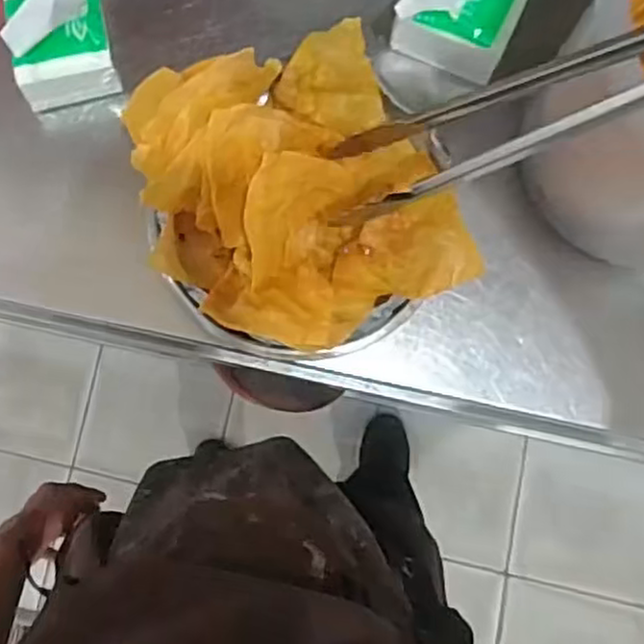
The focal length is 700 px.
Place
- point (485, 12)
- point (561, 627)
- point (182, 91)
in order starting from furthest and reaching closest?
point (561, 627) > point (485, 12) > point (182, 91)

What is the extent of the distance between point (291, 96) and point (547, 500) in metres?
1.163

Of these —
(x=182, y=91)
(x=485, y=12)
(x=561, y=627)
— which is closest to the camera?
(x=182, y=91)

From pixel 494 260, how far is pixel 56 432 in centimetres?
106.9

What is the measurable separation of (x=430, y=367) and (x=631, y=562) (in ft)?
3.465

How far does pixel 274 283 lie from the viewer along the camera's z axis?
1.956 feet

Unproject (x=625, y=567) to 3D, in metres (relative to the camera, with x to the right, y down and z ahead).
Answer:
(0.568, 0.474, 1.540)

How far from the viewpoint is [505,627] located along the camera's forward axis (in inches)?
58.60

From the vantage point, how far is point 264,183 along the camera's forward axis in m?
0.550

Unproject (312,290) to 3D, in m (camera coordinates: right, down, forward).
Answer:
(-0.013, -0.028, 0.601)

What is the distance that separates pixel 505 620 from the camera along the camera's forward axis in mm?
1490

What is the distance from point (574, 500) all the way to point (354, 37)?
1.205 metres

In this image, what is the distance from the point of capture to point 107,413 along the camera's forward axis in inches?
57.19

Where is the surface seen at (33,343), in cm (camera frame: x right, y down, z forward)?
(-64.2, 4.7, 146.0)

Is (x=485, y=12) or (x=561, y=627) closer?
(x=485, y=12)

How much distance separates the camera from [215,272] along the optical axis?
0.604 meters

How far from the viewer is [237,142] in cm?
55.4

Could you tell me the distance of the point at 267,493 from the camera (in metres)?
0.510

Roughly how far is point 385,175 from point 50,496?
0.467 meters

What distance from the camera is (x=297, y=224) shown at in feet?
1.915

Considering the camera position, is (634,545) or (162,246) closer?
(162,246)

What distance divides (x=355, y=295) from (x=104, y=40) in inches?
13.53

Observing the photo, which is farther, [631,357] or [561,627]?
[561,627]
